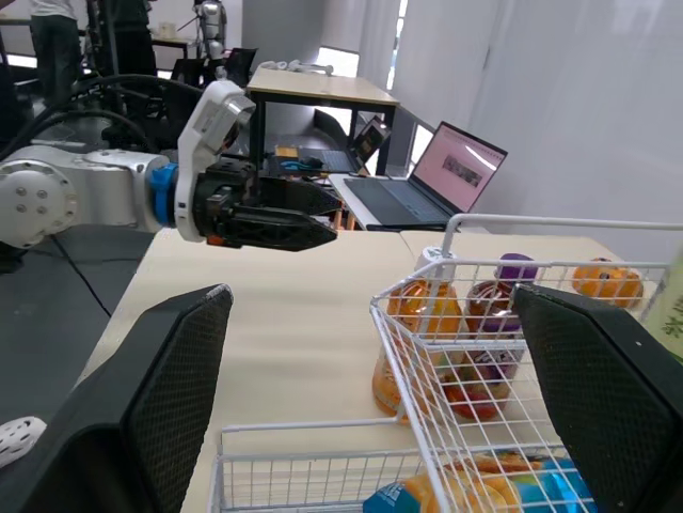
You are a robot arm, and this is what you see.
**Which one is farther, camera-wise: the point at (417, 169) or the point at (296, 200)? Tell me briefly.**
The point at (417, 169) is more distant.

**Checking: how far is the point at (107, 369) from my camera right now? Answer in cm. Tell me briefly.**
Roughly 6.3 cm.

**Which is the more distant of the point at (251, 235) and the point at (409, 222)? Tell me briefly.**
The point at (409, 222) is more distant.

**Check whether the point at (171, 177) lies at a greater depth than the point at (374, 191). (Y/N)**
N.

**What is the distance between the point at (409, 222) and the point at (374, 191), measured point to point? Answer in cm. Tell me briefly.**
Somewhere around 20.4 cm.

